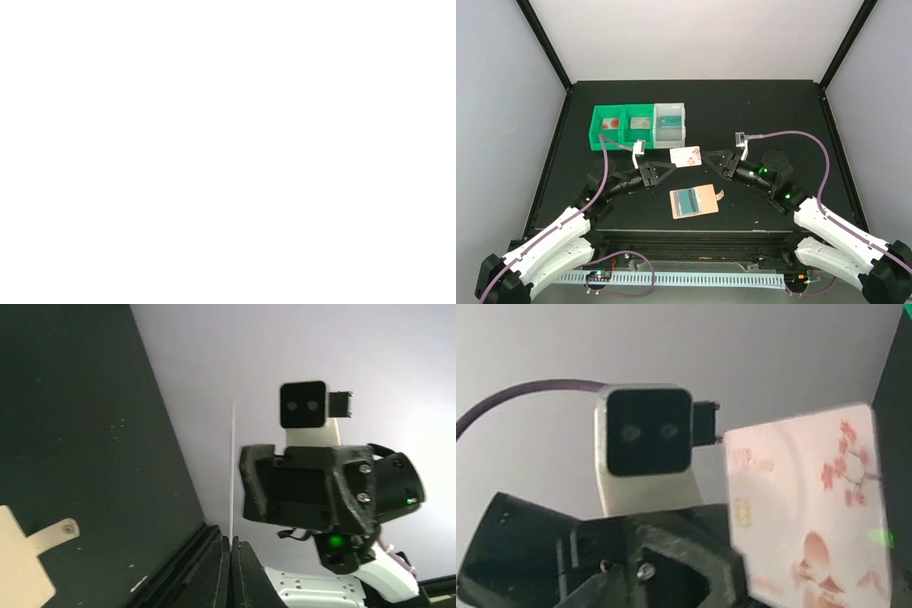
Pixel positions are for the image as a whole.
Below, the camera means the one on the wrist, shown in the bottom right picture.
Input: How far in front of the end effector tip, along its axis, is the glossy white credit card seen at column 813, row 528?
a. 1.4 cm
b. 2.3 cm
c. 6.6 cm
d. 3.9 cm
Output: d. 3.9 cm
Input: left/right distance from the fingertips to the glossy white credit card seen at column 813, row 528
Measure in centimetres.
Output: 1.4 cm to the right.
